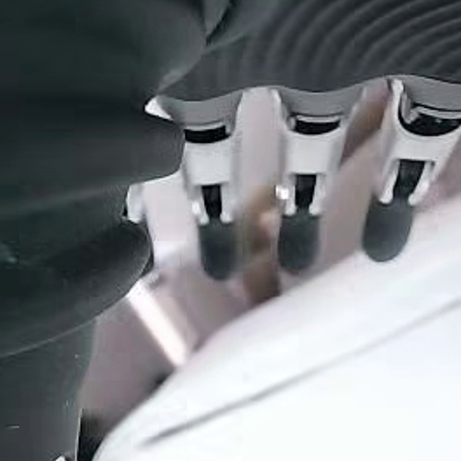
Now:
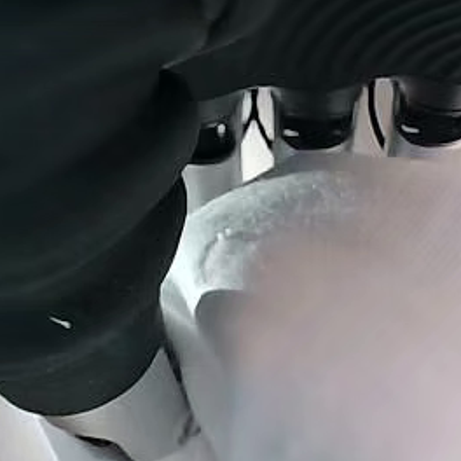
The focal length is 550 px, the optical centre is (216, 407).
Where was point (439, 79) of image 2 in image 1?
on the gripper
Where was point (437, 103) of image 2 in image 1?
on the gripper
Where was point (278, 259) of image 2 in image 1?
out of view
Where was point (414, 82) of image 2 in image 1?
on the gripper
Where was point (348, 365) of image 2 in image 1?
out of view
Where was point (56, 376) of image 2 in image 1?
on the gripper
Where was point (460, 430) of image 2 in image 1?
out of view
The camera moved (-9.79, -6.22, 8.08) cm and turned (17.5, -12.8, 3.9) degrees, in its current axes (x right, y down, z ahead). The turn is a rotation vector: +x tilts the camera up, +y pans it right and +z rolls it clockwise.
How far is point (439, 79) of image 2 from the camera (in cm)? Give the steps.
In image 1: it moves with the camera, so can't triangulate
Depth ≈ 8.4 cm
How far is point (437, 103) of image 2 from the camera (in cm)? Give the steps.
In image 1: it moves with the camera, so can't triangulate
Depth ≈ 9.3 cm
